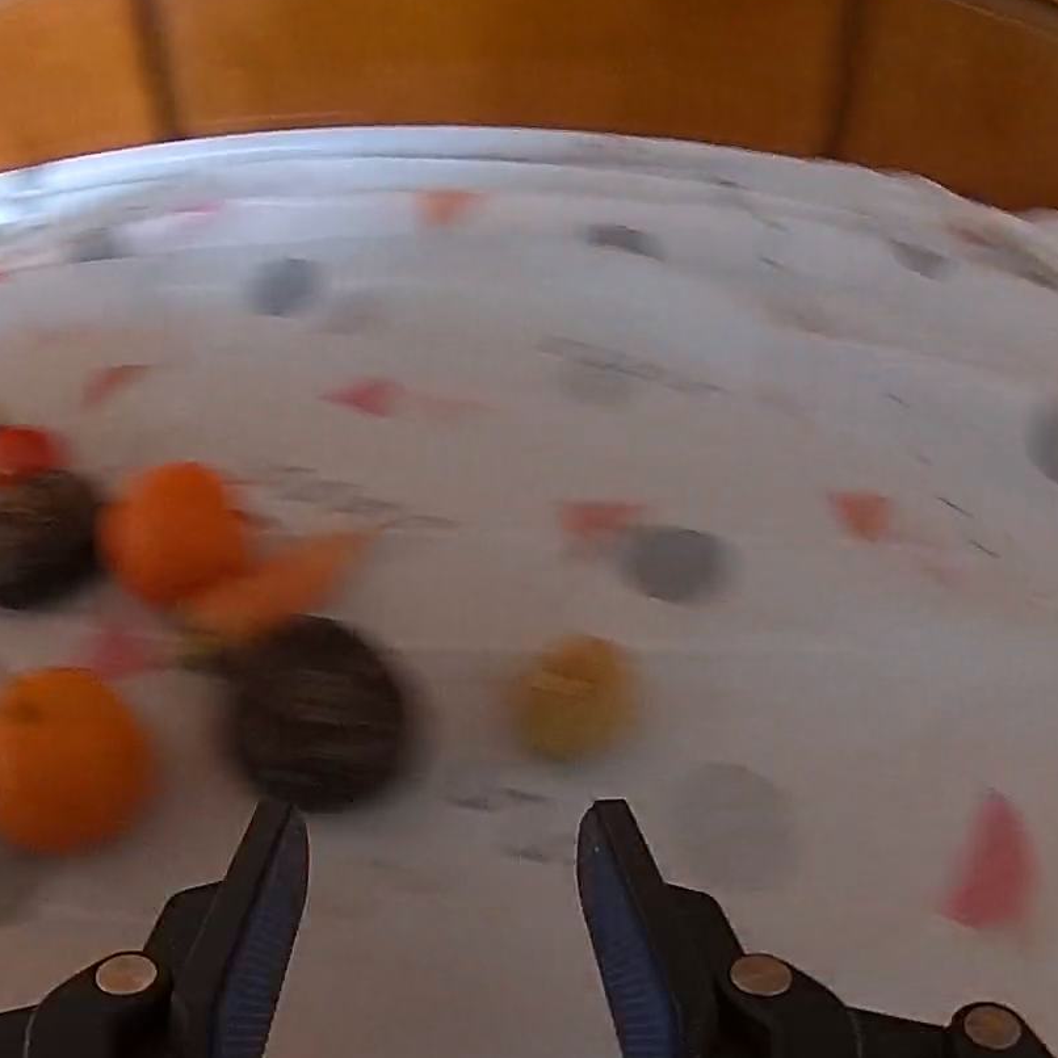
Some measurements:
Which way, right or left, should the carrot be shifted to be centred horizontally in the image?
right
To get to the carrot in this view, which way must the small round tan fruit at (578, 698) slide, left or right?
left
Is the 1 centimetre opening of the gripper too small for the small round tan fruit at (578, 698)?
yep
